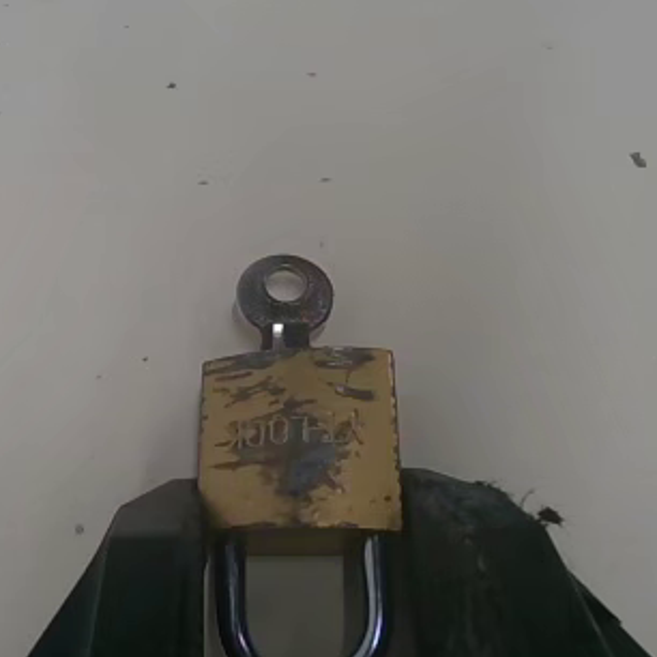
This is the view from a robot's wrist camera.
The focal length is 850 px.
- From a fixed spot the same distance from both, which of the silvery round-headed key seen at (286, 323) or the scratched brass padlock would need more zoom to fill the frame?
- The silvery round-headed key
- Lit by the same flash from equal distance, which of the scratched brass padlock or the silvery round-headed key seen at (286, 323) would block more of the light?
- The scratched brass padlock
